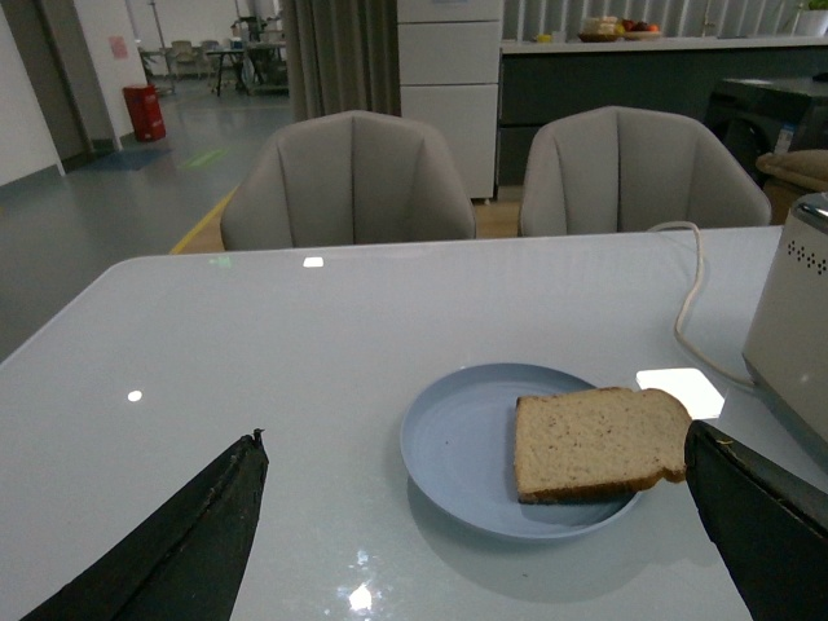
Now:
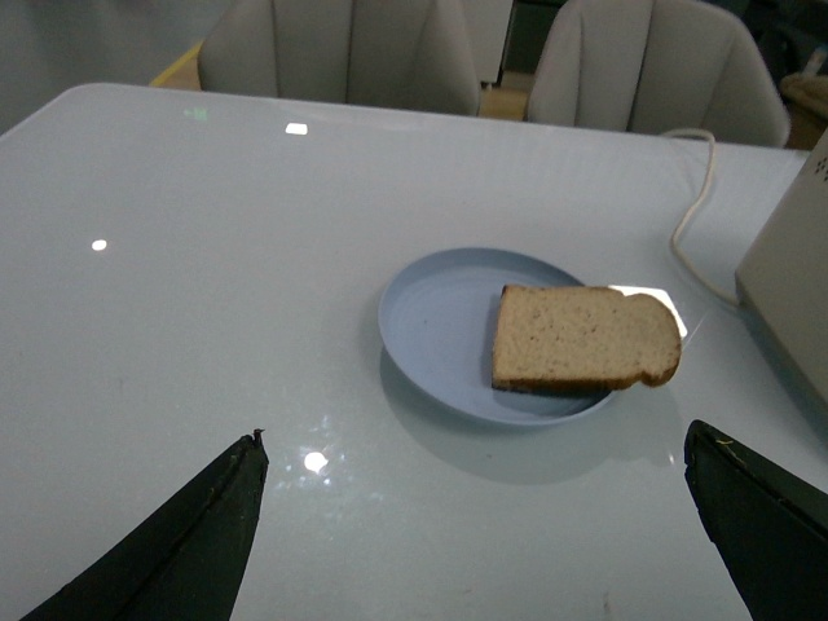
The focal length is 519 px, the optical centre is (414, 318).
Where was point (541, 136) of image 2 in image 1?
[536, 247]
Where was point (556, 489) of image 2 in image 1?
[599, 604]
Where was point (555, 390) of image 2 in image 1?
[581, 497]
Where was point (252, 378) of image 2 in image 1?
[286, 520]
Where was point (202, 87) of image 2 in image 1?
[224, 246]
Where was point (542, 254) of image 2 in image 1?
[552, 360]
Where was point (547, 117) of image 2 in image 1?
[540, 228]
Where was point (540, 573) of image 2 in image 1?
out of view
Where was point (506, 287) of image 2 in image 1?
[520, 399]
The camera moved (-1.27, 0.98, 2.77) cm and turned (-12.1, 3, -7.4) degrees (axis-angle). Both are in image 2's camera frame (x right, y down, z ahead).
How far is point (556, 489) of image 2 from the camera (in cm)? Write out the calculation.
Same point in image 1: (599, 604)
Lens distortion: small
Without the rotation = (599, 604) rotated by (12.1, -3, 7.4) degrees = (527, 488)
Shift in x = 527 - 556 = -29 px
Pixels from centre = 527 - 414 = 113 px
Depth = (focal length * move right - pixels from centre * move ahead) / shift = (519 * (-1.27) - 113 * 2.77) / (-29) = (-659.13 - 313.01) / (-29) = -972.14 / (-29) = 33.5 cm
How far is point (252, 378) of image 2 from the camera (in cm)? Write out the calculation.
Same point in image 1: (286, 520)
Lens distortion: small
Without the rotation = (286, 520) rotated by (12.1, -3, 7.4) degrees = (247, 385)
Shift in y = 385 - 378 = 7 px, too small to triangulate
Depth by eye: about 37.7 cm
